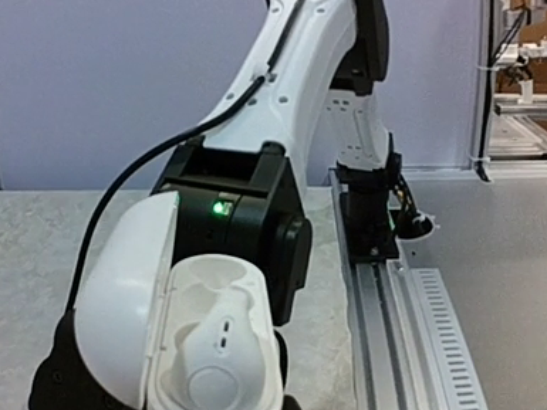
farther object (the spot at pixel <222, 78> | the spot at pixel <363, 300>): the spot at pixel <222, 78>
farther object (the spot at pixel <250, 125> | the spot at pixel <91, 396>): the spot at pixel <250, 125>
farther object (the spot at pixel <355, 270> | the spot at pixel <388, 314>): the spot at pixel <355, 270>
measured depth of the spot at pixel <343, 298>: 58.4 centimetres
spatial distance the spot at pixel <222, 78> to the spot at pixel <91, 396>: 74.8 centimetres
measured distance the spot at pixel <355, 270> to the spot at pixel <388, 314>: 9.7 centimetres
